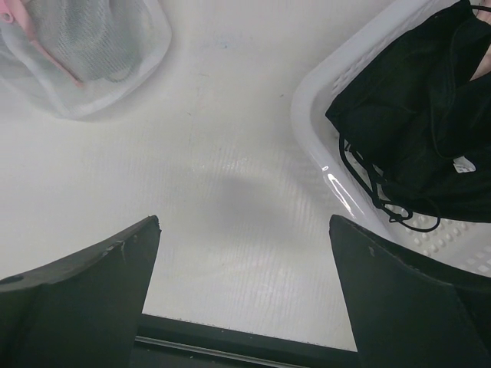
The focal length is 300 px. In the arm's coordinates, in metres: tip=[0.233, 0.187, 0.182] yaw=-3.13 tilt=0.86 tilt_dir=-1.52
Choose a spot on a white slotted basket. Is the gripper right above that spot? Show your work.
White slotted basket: at (459, 244)
Going straight down, the gripper lands at: (252, 200)
Error right in the picture ≈ 0.214 m
Error up in the picture ≈ -0.047 m
Picture right, in the arm's axes = (cos(yaw), sin(yaw)) = (cos(-3.13), sin(-3.13)) = (-1.000, -0.012)
Picture up, in the arm's axes = (-sin(yaw), cos(yaw)) = (0.012, -1.000)
Move = error right × picture right + error up × picture up = 0.214 × (-1.000, -0.012) + (-0.047) × (0.012, -1.000) = (-0.215, 0.044) m
Goal = tip + move = (0.233, 0.187) + (-0.215, 0.044) = (0.018, 0.231) m
Length of the move = √((-0.215)² + 0.044²) = 0.219 m
Lined up (within 0.02 m)? 0.219 ≥ 0.02, so no
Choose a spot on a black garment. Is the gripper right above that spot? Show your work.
Black garment: at (411, 115)
Going straight down, the gripper lands at: (252, 200)
Error right in the picture ≈ 0.128 m
Error up in the picture ≈ 0.073 m
Picture right, in the arm's axes = (cos(yaw), sin(yaw)) = (cos(-3.13), sin(-3.13)) = (-1.000, -0.012)
Picture up, in the arm's axes = (-sin(yaw), cos(yaw)) = (0.012, -1.000)
Move = error right × picture right + error up × picture up = 0.128 × (-1.000, -0.012) + 0.073 × (0.012, -1.000) = (-0.127, -0.075) m
Goal = tip + move = (0.233, 0.187) + (-0.127, -0.075) = (0.106, 0.112) m
Length of the move = √((-0.127)² + (-0.075)²) = 0.147 m
Lined up (within 0.02 m)? 0.147 ≥ 0.02, so no
